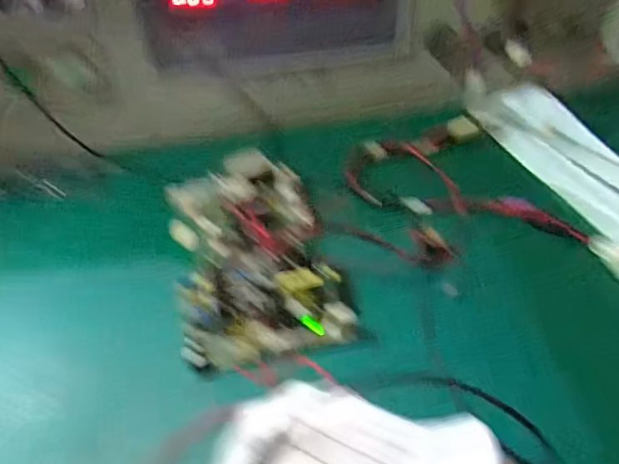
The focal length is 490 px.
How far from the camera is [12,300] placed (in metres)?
0.433

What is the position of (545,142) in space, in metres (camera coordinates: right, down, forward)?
(0.269, -0.102, 0.553)

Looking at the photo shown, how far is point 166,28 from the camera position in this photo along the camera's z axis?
1.549 feet

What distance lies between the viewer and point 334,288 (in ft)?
1.232

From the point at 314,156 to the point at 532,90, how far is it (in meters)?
0.266

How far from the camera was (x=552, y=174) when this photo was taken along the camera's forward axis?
542 mm

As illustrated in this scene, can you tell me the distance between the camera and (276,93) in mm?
543

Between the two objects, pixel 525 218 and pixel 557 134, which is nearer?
pixel 525 218

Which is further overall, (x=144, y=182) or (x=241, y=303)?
(x=144, y=182)

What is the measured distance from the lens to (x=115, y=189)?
1.621ft

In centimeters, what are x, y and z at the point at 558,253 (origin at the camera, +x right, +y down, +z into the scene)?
(22.5, 1.9, 44.0)

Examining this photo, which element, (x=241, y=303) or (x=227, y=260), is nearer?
(x=241, y=303)

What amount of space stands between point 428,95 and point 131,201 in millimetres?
335

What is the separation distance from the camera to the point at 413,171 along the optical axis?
0.497 meters

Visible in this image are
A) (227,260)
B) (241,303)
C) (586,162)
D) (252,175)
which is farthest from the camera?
(586,162)

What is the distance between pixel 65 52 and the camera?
468mm

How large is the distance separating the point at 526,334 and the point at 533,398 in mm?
63

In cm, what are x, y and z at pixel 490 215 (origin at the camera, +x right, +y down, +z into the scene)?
(17.2, -1.5, 46.0)

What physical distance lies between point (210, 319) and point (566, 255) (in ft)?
1.033

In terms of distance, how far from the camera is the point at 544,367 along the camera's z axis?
457mm

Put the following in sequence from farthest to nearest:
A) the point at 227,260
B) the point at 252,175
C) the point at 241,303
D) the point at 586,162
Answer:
the point at 586,162, the point at 252,175, the point at 227,260, the point at 241,303

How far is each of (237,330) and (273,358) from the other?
0.034 metres

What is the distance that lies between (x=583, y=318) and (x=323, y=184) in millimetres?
312
